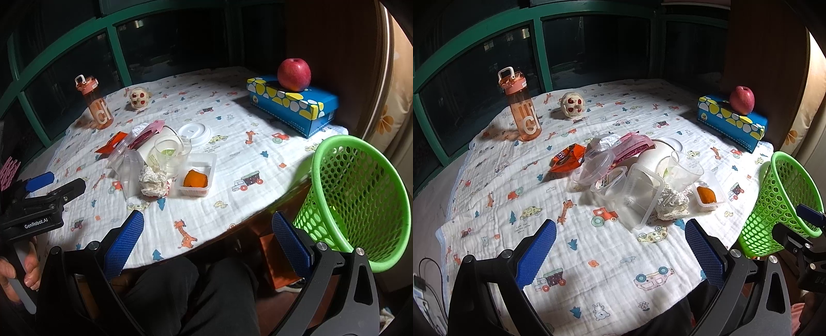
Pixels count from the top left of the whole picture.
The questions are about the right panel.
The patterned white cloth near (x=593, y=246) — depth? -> In this image, the depth of the patterned white cloth near (x=593, y=246) is roughly 22.3cm.
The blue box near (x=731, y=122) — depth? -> In this image, the depth of the blue box near (x=731, y=122) is roughly 34.6cm.
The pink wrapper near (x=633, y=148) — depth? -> In this image, the depth of the pink wrapper near (x=633, y=148) is roughly 27.8cm.
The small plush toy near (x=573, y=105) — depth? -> In this image, the depth of the small plush toy near (x=573, y=105) is roughly 45.3cm.
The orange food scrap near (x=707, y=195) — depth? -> In this image, the depth of the orange food scrap near (x=707, y=195) is roughly 23.9cm.
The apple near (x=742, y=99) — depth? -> In this image, the depth of the apple near (x=742, y=99) is roughly 29.5cm.
